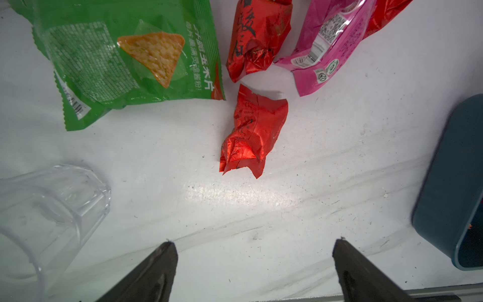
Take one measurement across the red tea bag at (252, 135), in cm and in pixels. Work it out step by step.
Physical span ≈ 7.4 cm
Edge pixels: (243, 167), (264, 97)
Apparent span = √((264 - 243)² + (167 - 97)²) = 73 px
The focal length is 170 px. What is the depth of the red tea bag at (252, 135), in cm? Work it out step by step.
Distance = focal length × physical span / apparent span = 170 × 7.4 / 73 = 17.2 cm
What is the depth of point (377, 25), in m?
0.16
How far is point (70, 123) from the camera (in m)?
0.13
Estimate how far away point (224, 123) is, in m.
0.19
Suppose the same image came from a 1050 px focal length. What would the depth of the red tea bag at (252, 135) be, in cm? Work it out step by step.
Distance = focal length × physical span / apparent span = 1050 × 7.4 / 73 = 106.4 cm
